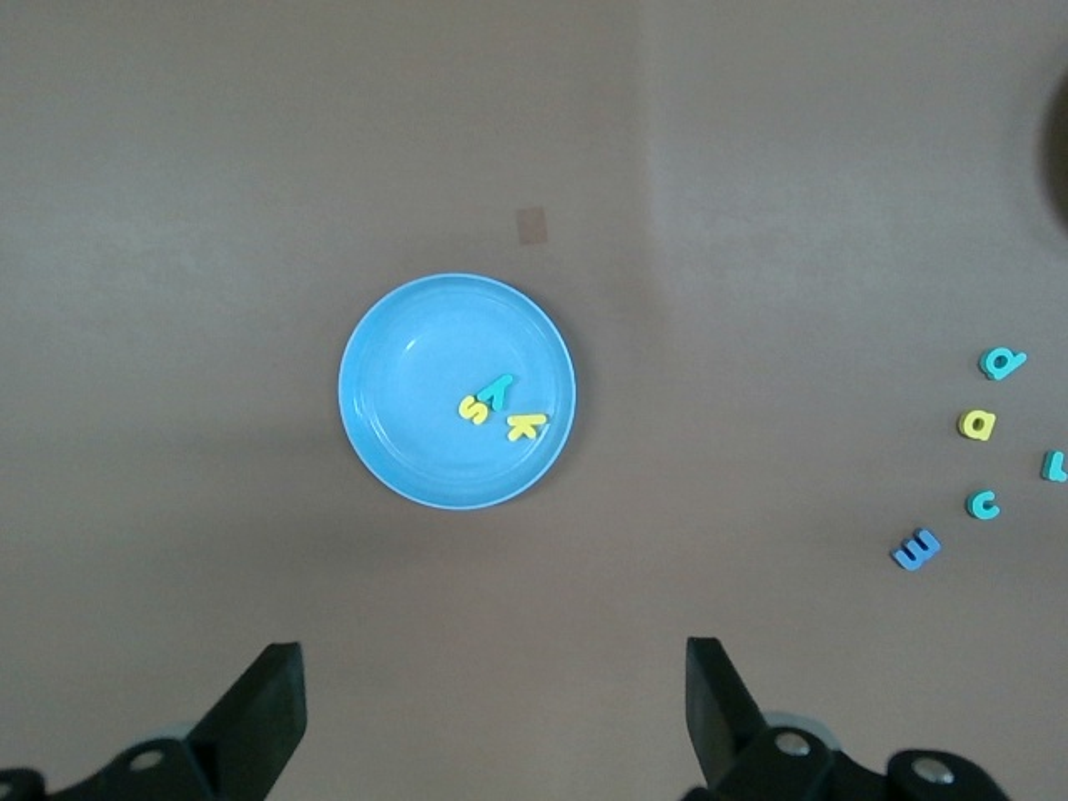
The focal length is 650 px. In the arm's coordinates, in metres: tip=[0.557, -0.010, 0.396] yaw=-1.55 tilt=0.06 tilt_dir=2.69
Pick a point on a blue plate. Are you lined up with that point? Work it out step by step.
Blue plate: at (409, 376)
Where the gripper would land: (540, 415)
Error right in the picture ≈ -0.111 m
Error up in the picture ≈ 0.034 m
Picture right, in the arm's axes = (cos(yaw), sin(yaw)) = (cos(-1.55), sin(-1.55)) = (0.021, -1.000)
Picture up, in the arm's axes = (-sin(yaw), cos(yaw)) = (1.000, 0.021)
Move = error right * picture right + error up * picture up = -0.111 * (0.021, -1.000) + 0.034 * (1.000, 0.021) = (0.032, 0.112) m
New position = tip + move = (0.557, -0.010) + (0.032, 0.112) = (0.589, 0.102) m
Distance to move = sqrt(0.032^2 + 0.112^2) = 0.116 m
Lined up (within 0.02 m)? 0.116 >= 0.02, so no
